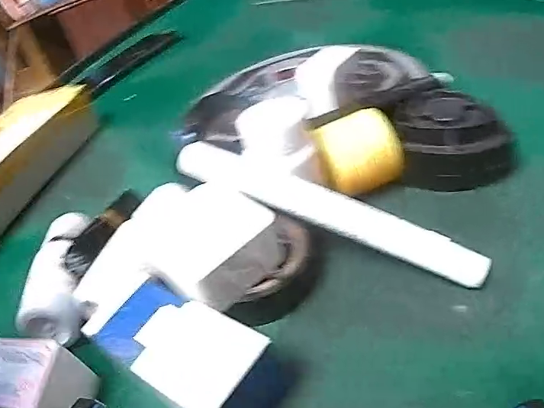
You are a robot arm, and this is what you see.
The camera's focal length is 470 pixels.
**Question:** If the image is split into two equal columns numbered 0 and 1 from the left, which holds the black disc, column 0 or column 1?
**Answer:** Column 1.

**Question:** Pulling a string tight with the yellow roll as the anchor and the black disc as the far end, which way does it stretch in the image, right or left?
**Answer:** Right.

